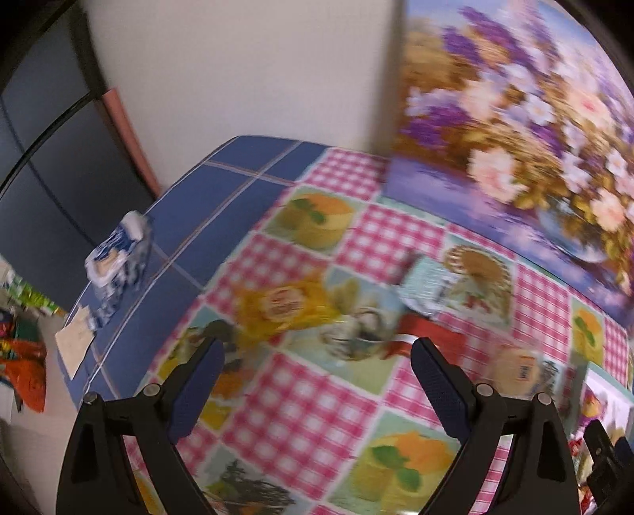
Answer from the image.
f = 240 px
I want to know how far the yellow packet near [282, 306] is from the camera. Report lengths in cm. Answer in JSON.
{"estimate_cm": 22.4}

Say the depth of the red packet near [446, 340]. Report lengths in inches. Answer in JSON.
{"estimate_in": 8.1}

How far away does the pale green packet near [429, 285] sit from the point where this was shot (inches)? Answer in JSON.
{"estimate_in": 9.4}

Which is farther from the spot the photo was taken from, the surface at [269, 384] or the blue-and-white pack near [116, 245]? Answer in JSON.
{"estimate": "blue-and-white pack near [116, 245]"}

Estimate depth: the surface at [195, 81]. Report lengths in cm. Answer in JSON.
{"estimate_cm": 47.0}

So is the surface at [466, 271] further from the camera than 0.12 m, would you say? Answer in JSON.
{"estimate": true}

